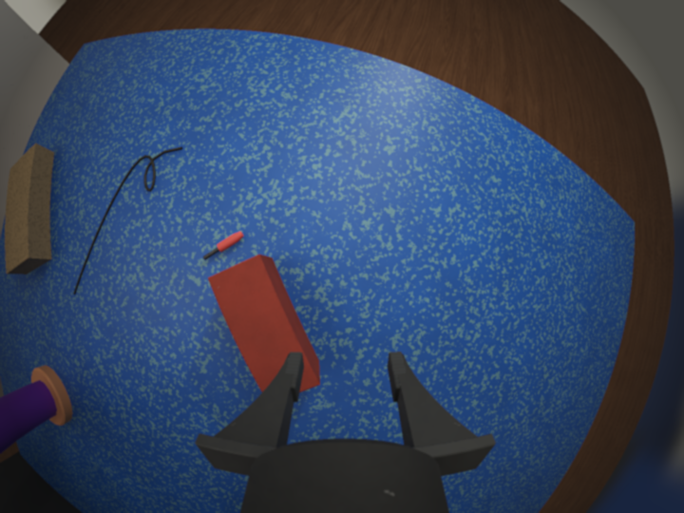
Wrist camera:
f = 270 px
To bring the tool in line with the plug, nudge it left.
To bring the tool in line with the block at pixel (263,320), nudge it left.
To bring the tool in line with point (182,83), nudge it left.
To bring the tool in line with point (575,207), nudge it right.
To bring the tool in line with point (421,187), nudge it right.
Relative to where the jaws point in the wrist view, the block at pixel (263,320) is 0.7 cm up.
